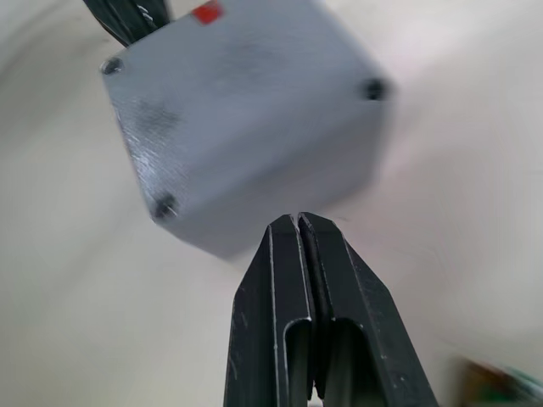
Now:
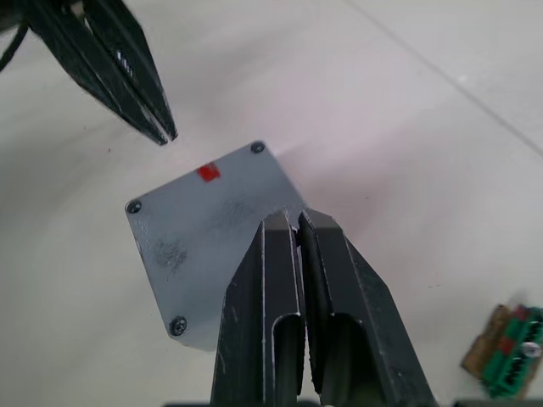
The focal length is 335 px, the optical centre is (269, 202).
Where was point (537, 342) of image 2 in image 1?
out of view
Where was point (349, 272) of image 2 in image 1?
on the gripper
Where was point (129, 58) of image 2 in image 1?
moved
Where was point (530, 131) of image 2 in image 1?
out of view
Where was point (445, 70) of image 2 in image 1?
out of view
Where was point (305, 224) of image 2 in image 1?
on the gripper
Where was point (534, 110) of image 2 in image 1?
out of view
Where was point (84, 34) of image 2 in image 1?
out of view
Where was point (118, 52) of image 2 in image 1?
out of view
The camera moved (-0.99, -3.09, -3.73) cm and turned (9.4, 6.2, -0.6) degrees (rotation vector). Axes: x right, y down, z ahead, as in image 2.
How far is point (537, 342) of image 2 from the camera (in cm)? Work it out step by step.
Match in image 1: out of view, so can't triangulate
Estimated depth ≈ 15.1 cm
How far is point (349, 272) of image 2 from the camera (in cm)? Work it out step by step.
Match in image 1: it moves with the camera, so can't triangulate
Estimated depth ≈ 6.8 cm
